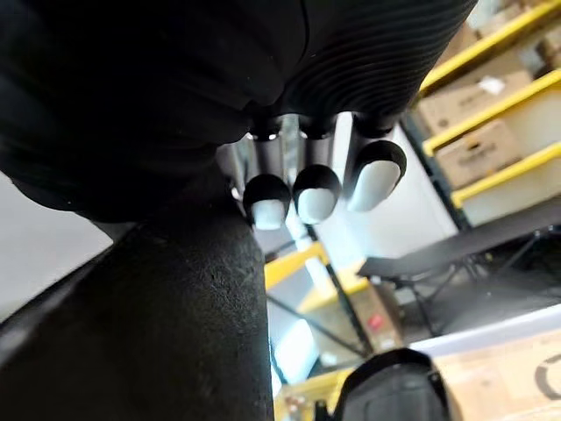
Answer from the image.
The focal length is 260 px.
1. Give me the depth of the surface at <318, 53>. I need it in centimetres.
6.4 centimeters.
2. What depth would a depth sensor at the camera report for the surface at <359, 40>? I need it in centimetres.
6.1 centimeters.
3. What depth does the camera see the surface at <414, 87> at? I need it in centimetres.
7.7 centimeters.
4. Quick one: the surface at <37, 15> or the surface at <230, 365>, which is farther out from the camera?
The surface at <230, 365>.
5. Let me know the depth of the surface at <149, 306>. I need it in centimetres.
6.1 centimeters.
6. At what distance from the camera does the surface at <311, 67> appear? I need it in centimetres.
6.9 centimeters.
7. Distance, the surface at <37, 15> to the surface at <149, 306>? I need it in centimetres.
5.5 centimeters.
